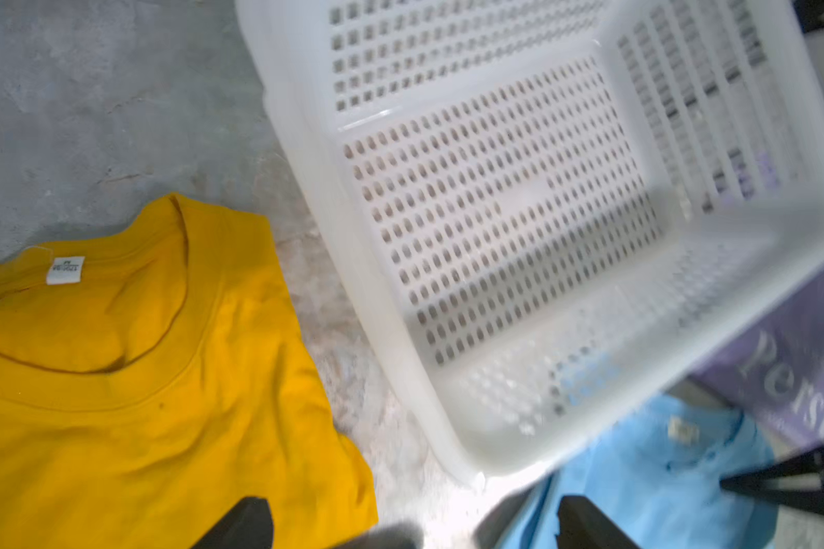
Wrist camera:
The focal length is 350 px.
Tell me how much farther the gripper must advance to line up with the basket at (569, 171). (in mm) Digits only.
252

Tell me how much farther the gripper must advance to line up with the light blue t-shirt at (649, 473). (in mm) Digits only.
151

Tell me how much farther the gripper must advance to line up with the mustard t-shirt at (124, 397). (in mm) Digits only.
96

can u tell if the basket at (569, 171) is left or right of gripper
right

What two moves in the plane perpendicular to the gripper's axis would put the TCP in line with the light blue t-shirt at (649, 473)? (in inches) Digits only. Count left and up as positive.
[-8.2, -6.7]

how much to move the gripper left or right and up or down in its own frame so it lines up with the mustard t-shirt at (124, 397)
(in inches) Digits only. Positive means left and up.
[6.6, -1.7]

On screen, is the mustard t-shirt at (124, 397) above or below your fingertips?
above

